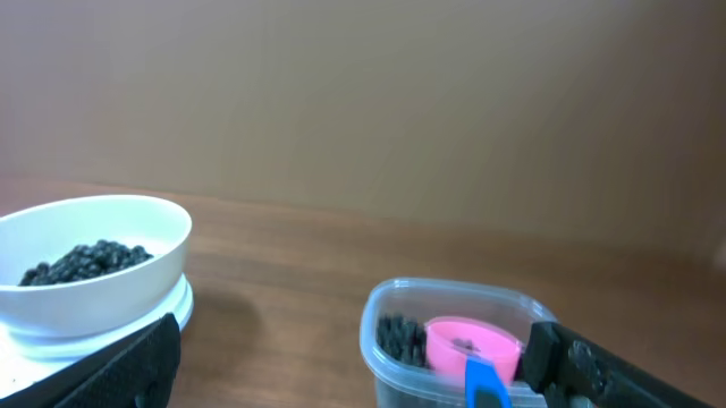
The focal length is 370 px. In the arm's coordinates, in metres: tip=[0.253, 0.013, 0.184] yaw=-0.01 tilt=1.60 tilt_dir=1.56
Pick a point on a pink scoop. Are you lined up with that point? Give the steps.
Pink scoop: pixel (459, 336)
Spot straight below the gripper: below the image
Offset right in the image ≈ 0.101 m
Offset up in the image ≈ 0.181 m
Image right, in the arm's axes = (cos(yaw), sin(yaw)) = (cos(-0.01), sin(-0.01)) = (1.000, -0.010)
Image up, in the arm's axes = (-sin(yaw), cos(yaw)) = (0.010, 1.000)
Move = offset right · image right + offset up · image up = 0.101 · (1.000, -0.010) + 0.181 · (0.010, 1.000) = (0.103, 0.180) m
Target = tip + move = (0.253, 0.013) + (0.103, 0.180) = (0.356, 0.193) m
Length of the move = √(0.103² + 0.180²) = 0.207 m
Lined up (within 0.02 m)? 0.207 ≥ 0.02, so no
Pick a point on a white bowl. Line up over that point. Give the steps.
White bowl: pixel (82, 307)
Spot straight below the gripper: below the image
Offset right in the image ≈ -0.191 m
Offset up in the image ≈ 0.139 m
Image right, in the arm's axes = (cos(yaw), sin(yaw)) = (cos(-0.01), sin(-0.01)) = (1.000, -0.010)
Image up, in the arm's axes = (-sin(yaw), cos(yaw)) = (0.010, 1.000)
Move = offset right · image right + offset up · image up = -0.191 · (1.000, -0.010) + 0.139 · (0.010, 1.000) = (-0.190, 0.141) m
Target = tip + move = (0.253, 0.013) + (-0.190, 0.141) = (0.063, 0.154) m
Length of the move = √((-0.190)² + 0.141²) = 0.237 m
Lined up to begin with (within 0.02 m)? 0.237 ≥ 0.02, so no
